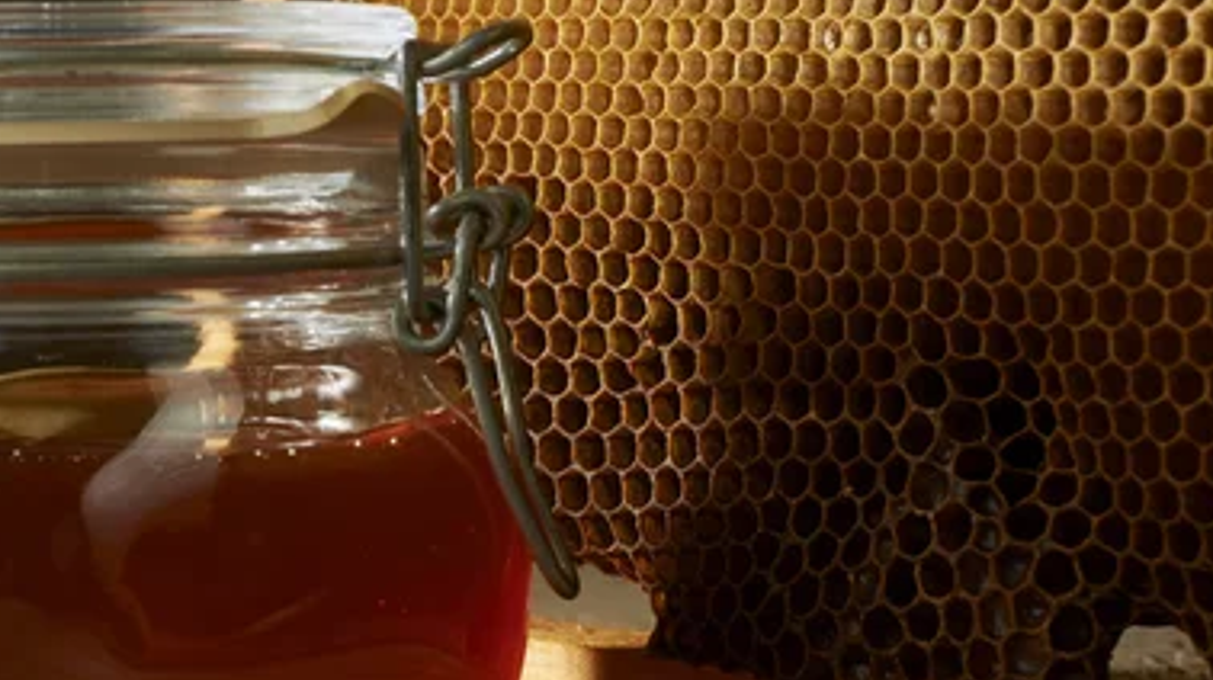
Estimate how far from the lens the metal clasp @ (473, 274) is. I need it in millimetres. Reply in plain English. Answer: Its depth is about 459 mm.
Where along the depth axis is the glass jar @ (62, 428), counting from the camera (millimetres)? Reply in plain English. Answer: 441 mm from the camera.
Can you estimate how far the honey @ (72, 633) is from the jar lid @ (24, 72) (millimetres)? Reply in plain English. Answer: Close to 65 mm.
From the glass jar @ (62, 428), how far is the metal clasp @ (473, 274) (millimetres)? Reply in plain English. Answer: roughly 54 mm
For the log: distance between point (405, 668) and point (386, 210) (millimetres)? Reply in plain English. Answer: Somewhere around 57 mm.
